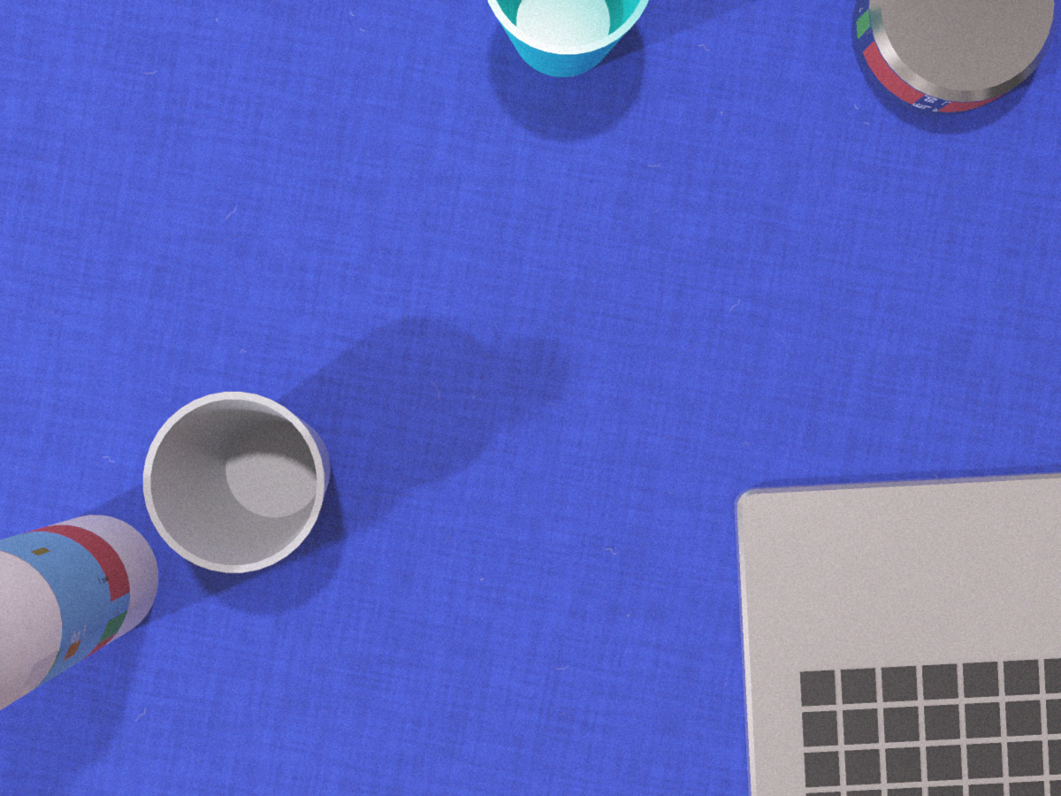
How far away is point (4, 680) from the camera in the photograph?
407mm

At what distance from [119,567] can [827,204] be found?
363 mm

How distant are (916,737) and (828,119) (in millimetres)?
293

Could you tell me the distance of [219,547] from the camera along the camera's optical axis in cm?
49.5

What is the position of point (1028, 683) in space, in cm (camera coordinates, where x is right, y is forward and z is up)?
(23.2, 54.4, -13.3)

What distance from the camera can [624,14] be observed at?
513mm

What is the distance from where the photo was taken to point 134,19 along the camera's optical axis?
553 millimetres

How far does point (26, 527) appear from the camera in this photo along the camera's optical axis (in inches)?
21.88

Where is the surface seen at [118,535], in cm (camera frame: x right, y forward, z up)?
(-18.8, 53.3, -6.3)

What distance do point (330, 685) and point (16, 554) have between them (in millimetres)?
170

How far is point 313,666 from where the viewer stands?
21.91 inches

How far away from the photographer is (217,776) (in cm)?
55.7

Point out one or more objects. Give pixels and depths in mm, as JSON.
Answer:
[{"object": "cup", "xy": [235, 481], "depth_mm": 551}]

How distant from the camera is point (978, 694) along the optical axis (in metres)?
0.544

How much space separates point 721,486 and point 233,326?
0.244 metres
